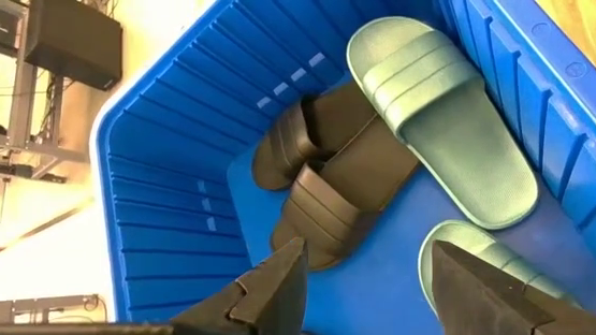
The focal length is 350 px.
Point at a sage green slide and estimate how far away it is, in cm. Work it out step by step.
Location: (417, 76)
Edge pixels: (372, 21), (524, 216)
Apparent size = √((524 − 372)² + (216 − 21)²) = 247 px
Real size ≈ 26.2 cm
Depth = focal length × real size ÷ apparent size = 350 × 26.2 ÷ 247 = 37.1 cm
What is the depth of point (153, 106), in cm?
44.2
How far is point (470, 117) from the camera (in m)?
0.352
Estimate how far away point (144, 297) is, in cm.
35.8
